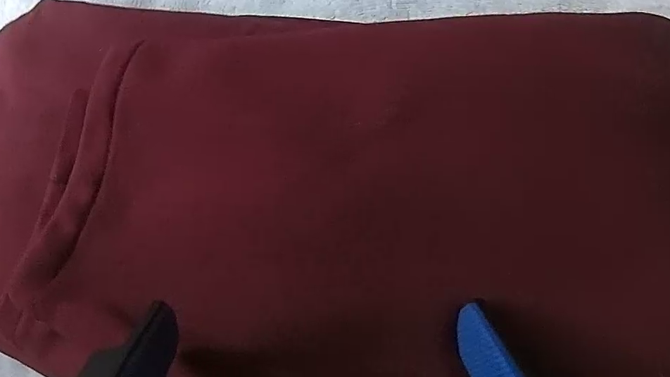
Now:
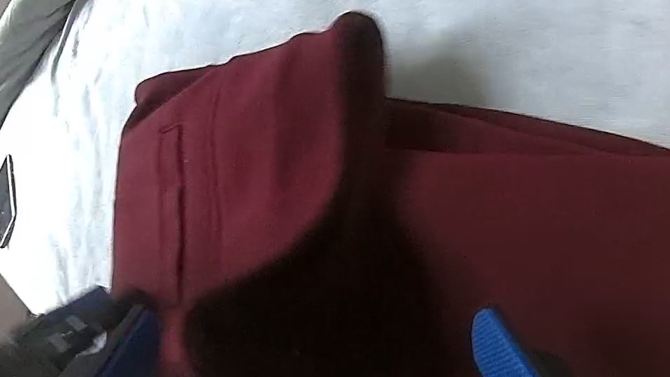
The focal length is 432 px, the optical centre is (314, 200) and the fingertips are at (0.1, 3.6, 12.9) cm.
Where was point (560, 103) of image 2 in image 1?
[350, 10]
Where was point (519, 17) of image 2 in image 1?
out of view
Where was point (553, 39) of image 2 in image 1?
out of view
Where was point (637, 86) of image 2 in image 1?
out of view
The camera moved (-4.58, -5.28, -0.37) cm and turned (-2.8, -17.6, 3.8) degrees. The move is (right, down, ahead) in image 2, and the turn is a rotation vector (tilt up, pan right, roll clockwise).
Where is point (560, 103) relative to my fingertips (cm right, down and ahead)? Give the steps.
In image 1: (350, 10)
Lens distortion: significant, but it mostly cancels in the depth
With the camera's turn undone = (350, 10) rotated by (2.8, 17.6, -3.8) degrees = (479, -38)
Shift in y = -38 − 103 = -141 px
Pixels from centre = -38 − 200 = -238 px
Depth = (focal length × move down − pixels from centre × move ahead) / shift = (432 × (-5.28) − (-238) × (-0.37)) / (-141) = (-2280.96 − 88.06) / (-141) = -2369.02 / (-141) = 16.8 cm
Right of the camera ≈ 11.1 cm
Down from the camera ≈ -4.3 cm
Offset = (right, down, depth) − fingertips = (11.1, -4.3, 16.8) − (0.1, 3.6, 12.9) = (11.0, -7.9, 3.9) cm
Between the fingers? no
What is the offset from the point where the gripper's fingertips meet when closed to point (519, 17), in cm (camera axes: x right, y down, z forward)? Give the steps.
In image 1: out of view, so can't triangulate
Depth by eye ≈ 19.0 cm
Right of the camera ≈ 10.6 cm
Down from the camera ≈ -9.4 cm
Offset = (right, down, depth) − fingertips = (10.6, -9.4, 19.0) − (0.1, 3.6, 12.9) = (10.5, -13.0, 6.1) cm
Between the fingers? no
